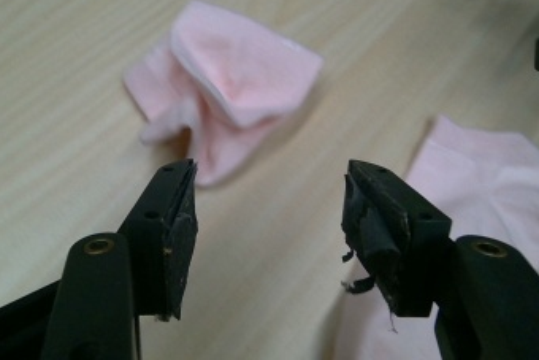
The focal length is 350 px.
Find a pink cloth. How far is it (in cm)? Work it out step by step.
Location: (222, 78)
Endpoints: (165, 141), (267, 30)
Span in pixels = √((267 − 165)² + (141 − 30)²) = 151 px
Physical span ≈ 8.2 cm
Distance = focal length × physical span ÷ span in pixels = 350 × 8.2 ÷ 151 = 19.0 cm
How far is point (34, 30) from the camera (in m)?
0.204
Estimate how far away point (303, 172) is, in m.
0.185
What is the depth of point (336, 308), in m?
0.160
